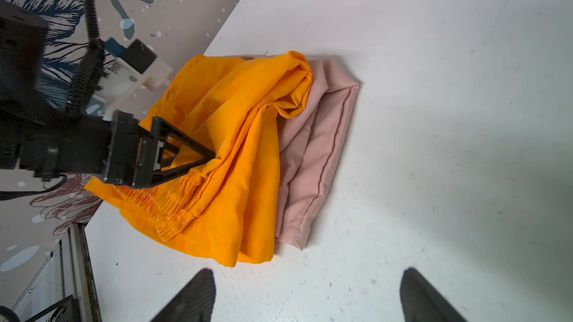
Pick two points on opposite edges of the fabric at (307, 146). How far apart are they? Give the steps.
Physical size ~ 22.0 cm
Edge pixels: (278, 239), (335, 62)
Size in pixels = sqrt((335 - 278)**2 + (239 - 62)**2) = 186 px
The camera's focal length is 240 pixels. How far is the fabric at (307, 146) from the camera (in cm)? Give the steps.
Distance from the camera = focal length * physical size / size in pixels = 240 * 22.0 / 186 = 28.4 cm
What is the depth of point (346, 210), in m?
0.25
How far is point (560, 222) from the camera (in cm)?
16.5
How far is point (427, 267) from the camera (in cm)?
19.2
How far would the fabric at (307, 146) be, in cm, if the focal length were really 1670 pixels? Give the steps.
Distance from the camera = focal length * physical size / size in pixels = 1670 * 22.0 / 186 = 197.5 cm
